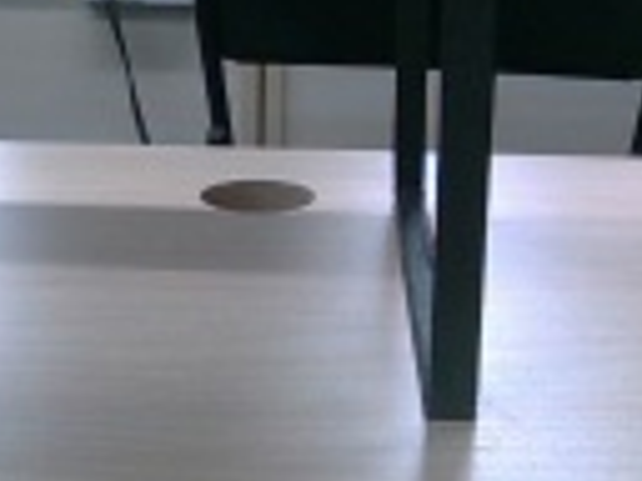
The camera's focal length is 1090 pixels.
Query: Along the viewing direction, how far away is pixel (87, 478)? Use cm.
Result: 25.7 centimeters.
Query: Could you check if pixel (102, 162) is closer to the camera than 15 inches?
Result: Nope.
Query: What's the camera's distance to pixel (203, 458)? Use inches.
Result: 10.7 inches.
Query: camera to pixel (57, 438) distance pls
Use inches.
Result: 10.9 inches.
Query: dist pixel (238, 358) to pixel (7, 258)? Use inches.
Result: 4.7 inches.
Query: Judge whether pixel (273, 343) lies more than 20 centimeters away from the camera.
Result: Yep.
